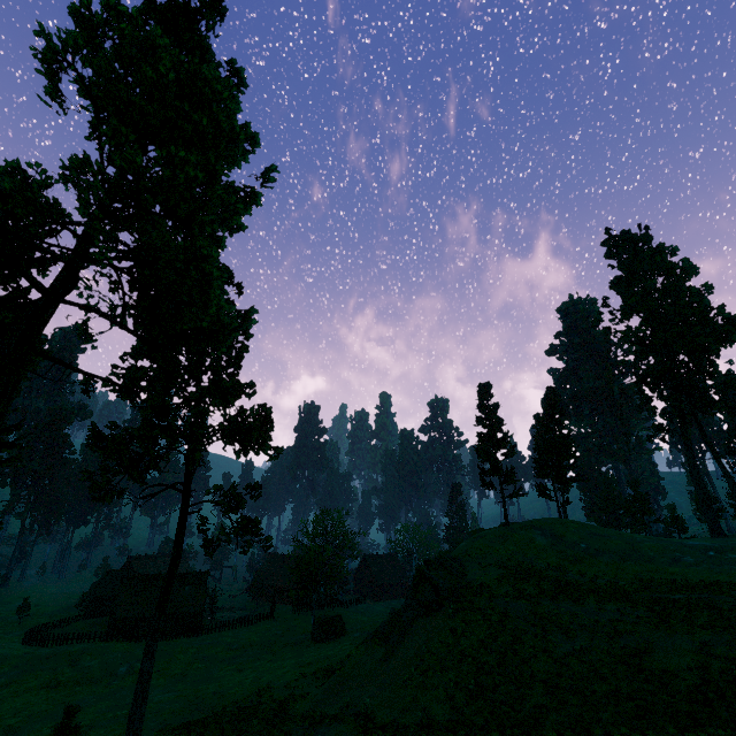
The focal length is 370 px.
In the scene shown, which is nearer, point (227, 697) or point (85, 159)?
point (85, 159)

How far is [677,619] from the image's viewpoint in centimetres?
1964

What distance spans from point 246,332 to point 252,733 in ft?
78.7

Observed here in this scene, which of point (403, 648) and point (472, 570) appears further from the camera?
point (472, 570)

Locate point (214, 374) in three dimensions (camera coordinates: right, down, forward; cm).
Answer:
(-982, 40, 2355)

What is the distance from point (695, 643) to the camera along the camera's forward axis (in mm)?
17766

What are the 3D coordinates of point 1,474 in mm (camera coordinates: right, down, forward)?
(-72844, 21156, 73188)

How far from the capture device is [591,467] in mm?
79625

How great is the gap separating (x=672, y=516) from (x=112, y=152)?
206 feet

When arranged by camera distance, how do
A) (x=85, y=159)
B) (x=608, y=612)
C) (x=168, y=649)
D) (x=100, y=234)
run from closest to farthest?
(x=100, y=234), (x=85, y=159), (x=608, y=612), (x=168, y=649)

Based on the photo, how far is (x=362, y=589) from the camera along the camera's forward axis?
3019 inches

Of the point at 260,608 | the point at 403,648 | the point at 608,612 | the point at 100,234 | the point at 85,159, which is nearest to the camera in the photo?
the point at 100,234

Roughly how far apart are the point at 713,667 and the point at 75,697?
46.9 meters

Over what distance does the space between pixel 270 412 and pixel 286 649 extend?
1322 inches

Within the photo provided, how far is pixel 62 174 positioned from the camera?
19109mm

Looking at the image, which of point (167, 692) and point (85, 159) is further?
point (167, 692)

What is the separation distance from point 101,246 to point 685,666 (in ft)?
98.8

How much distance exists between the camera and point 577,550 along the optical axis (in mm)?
34281

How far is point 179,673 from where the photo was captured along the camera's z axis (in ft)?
125

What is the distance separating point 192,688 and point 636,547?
140 feet

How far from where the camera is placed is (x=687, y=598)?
21.7m

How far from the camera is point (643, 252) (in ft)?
169

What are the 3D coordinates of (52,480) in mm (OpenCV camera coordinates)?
(-67660, 24032, 78875)
